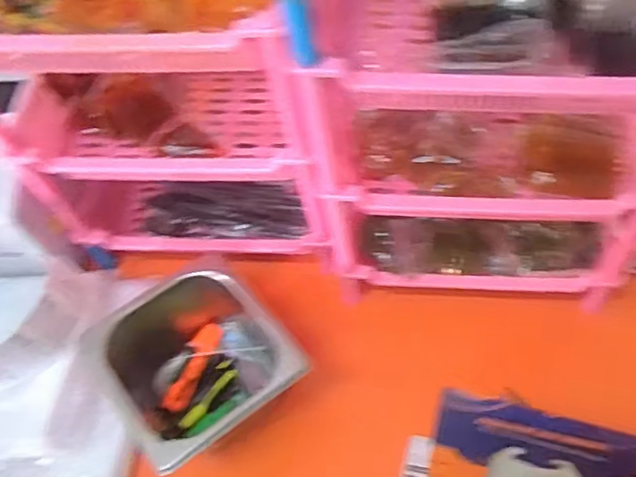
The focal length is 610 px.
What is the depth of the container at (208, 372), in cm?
62.1
